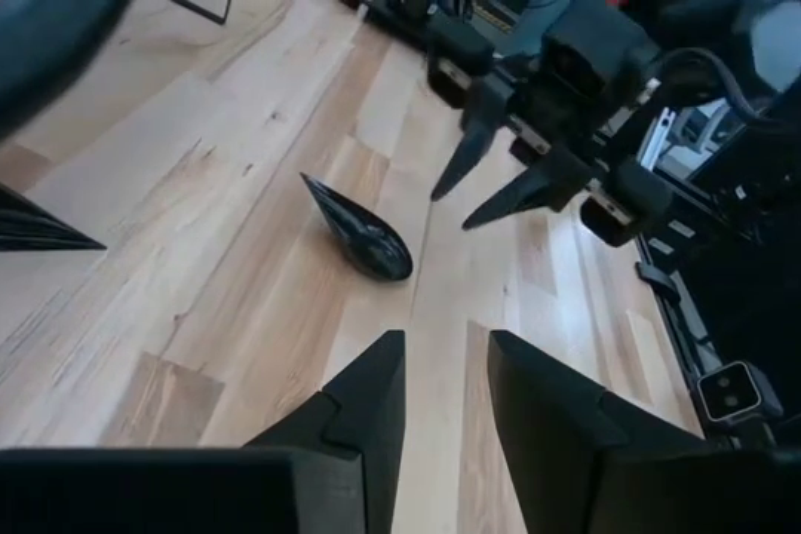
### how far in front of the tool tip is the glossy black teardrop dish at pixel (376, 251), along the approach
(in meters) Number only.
0.207

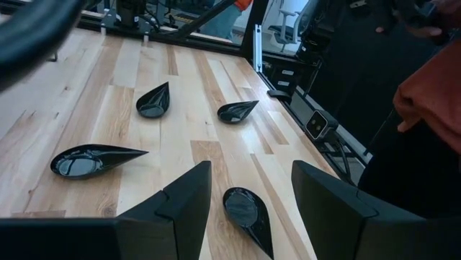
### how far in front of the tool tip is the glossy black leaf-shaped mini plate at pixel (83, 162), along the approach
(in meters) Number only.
0.132

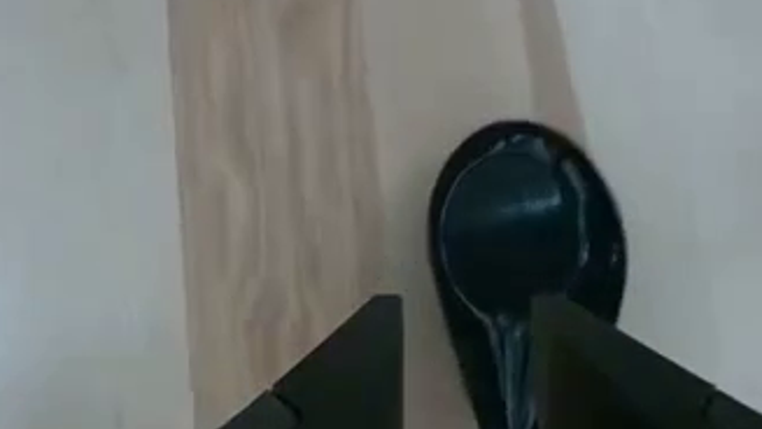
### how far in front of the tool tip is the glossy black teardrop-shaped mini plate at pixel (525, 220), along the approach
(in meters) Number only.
0.070

